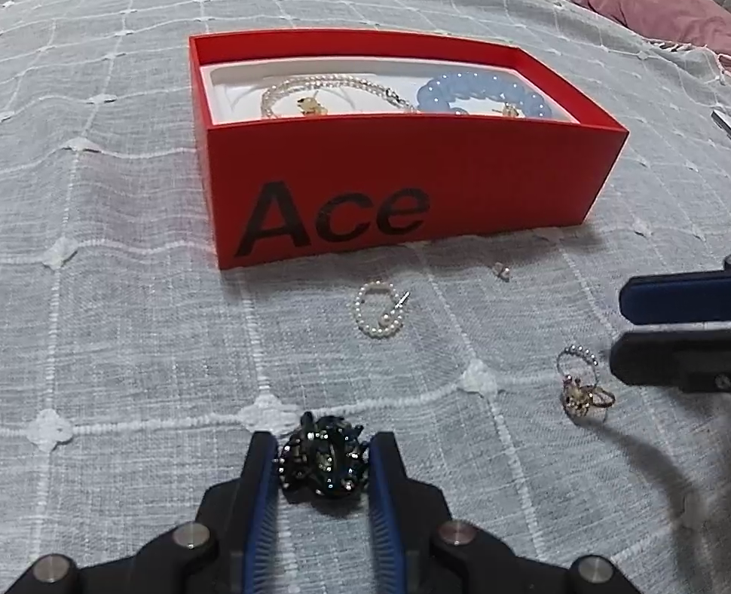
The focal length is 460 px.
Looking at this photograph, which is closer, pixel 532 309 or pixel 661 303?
pixel 661 303

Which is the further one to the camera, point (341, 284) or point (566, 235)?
point (566, 235)

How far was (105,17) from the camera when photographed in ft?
1.085

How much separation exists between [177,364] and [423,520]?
90 mm

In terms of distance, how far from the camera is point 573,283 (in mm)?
189

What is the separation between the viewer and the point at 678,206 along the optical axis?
0.260 meters

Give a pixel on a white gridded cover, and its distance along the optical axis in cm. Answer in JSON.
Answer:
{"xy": [1, 309], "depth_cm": 13.1}

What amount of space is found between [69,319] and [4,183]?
0.340 feet

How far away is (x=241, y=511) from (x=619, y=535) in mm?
117

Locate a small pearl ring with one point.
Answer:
(380, 309)

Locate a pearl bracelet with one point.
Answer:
(325,92)

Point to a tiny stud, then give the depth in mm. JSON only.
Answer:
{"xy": [504, 269], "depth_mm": 186}

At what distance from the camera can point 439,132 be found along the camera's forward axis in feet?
0.480

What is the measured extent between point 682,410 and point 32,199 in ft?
0.956

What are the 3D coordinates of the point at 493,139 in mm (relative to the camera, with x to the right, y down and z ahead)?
(46, -56, 156)

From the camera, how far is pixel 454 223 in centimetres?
18.5

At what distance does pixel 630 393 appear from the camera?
155 millimetres

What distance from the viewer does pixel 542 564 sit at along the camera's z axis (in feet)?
0.236

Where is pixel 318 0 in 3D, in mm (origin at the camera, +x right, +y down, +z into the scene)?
(-40, -301, 398)

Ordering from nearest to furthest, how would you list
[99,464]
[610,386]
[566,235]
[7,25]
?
[99,464]
[610,386]
[566,235]
[7,25]

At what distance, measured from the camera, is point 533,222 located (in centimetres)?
20.4

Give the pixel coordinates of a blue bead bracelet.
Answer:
[480, 92]
